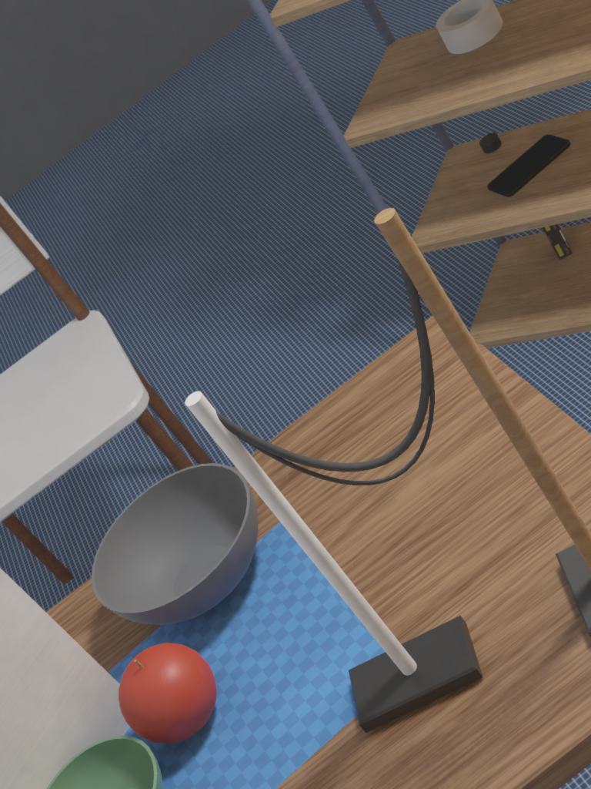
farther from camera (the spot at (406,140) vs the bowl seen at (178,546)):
The spot at (406,140)
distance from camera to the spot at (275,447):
2.9 feet
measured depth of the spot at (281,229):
11.0 feet
